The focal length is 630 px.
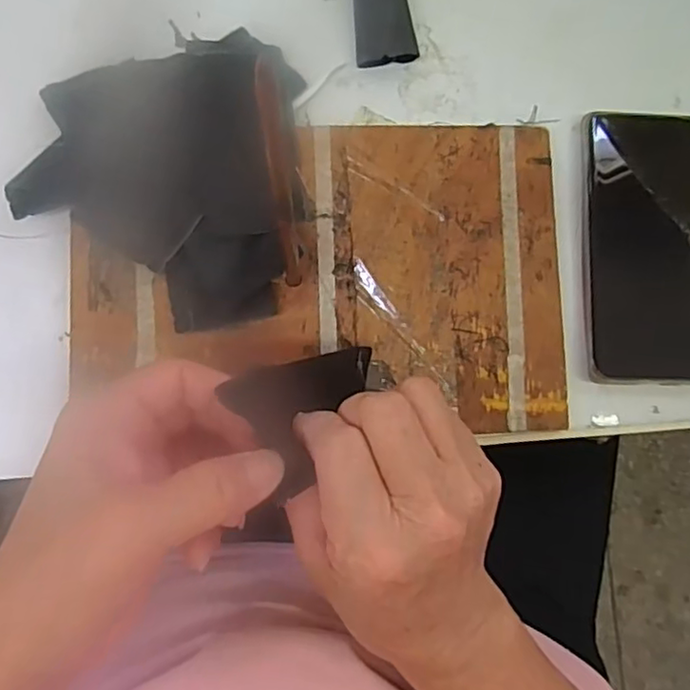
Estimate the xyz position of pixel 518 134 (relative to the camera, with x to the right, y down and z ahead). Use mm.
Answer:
(103, -125, 361)

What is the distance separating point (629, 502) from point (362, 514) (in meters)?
1.108

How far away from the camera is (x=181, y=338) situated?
0.341m

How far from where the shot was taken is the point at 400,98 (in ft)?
1.207

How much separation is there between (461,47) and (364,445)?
10.98 inches

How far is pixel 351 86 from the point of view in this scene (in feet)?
1.202

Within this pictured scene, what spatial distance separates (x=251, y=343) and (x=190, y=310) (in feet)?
0.122

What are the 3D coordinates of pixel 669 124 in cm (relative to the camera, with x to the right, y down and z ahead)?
(20.2, -13.8, 37.9)

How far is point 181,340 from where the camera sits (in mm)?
341

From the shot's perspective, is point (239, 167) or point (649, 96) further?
point (649, 96)

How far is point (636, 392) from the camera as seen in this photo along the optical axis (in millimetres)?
374

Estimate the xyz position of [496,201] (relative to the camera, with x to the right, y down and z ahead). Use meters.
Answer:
(0.088, -0.085, 0.359)

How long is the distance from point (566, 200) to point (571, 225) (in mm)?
17

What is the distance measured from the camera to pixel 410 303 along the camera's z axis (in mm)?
352

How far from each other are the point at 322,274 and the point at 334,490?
164 millimetres

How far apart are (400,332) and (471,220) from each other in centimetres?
7.7

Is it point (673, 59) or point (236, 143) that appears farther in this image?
point (673, 59)

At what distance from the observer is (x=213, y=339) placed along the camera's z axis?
342mm

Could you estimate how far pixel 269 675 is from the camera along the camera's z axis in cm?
26.3

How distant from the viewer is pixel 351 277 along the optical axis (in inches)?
13.77
